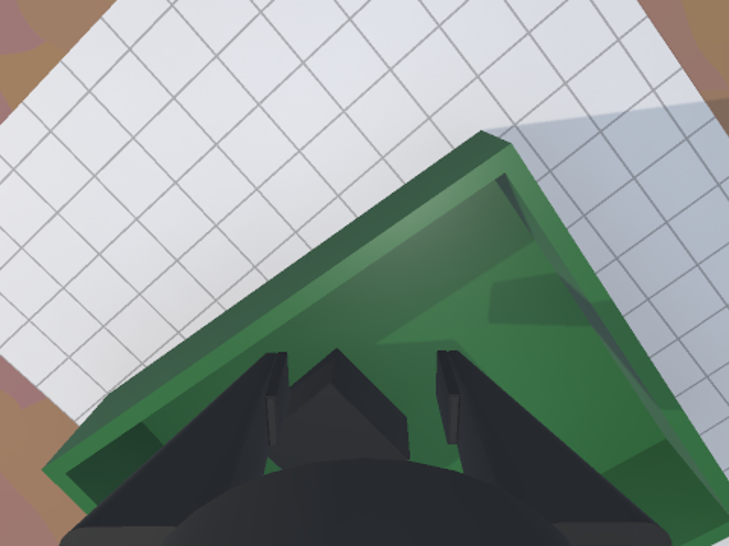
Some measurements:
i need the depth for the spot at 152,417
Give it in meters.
approximately 0.195 m
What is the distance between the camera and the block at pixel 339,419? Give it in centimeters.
approximately 16.7 cm
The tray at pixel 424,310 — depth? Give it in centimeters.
approximately 18.1 cm
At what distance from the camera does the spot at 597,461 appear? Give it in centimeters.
approximately 19.6 cm
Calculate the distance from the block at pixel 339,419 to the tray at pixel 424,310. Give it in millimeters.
approximately 42 mm
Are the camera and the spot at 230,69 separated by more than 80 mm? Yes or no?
yes
